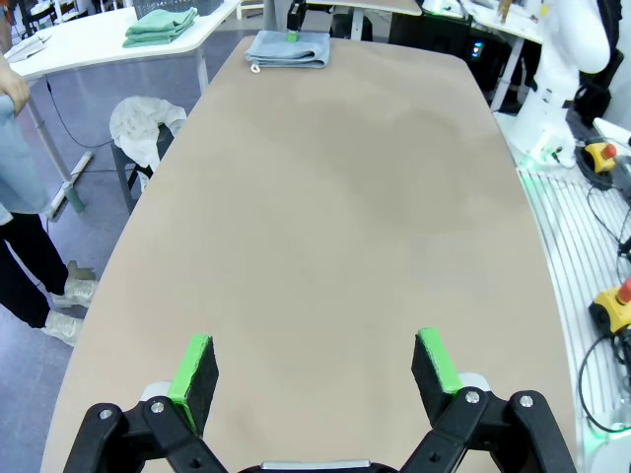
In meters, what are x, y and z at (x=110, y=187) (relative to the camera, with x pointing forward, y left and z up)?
(1.732, 1.115, 0.306)

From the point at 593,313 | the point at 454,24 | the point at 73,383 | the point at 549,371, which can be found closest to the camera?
the point at 73,383

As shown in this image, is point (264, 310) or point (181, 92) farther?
point (181, 92)

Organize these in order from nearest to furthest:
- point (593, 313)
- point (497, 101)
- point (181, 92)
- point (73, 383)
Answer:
point (73, 383)
point (593, 313)
point (497, 101)
point (181, 92)

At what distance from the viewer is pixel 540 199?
0.715 meters

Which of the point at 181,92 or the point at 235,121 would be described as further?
the point at 181,92

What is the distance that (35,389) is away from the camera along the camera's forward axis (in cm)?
106.8

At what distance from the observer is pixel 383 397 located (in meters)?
0.335

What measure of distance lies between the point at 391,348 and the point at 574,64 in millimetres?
748

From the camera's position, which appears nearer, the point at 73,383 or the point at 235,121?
the point at 73,383

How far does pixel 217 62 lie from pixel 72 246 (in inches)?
74.72

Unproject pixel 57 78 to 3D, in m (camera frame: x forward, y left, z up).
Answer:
(2.583, 2.508, 1.616)

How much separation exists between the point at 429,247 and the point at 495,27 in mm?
1703

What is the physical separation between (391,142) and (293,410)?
1.461ft

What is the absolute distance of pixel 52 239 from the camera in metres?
1.514

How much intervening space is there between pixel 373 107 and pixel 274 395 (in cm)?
53.2

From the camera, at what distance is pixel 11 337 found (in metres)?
1.182

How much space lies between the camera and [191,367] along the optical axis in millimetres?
109

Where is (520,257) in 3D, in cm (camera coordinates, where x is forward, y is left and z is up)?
(44.4, -28.9, -2.0)

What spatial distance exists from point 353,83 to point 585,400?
757mm

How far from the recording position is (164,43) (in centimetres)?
85.4

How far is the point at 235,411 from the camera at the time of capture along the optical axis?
32.2cm

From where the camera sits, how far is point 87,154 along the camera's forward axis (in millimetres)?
1864
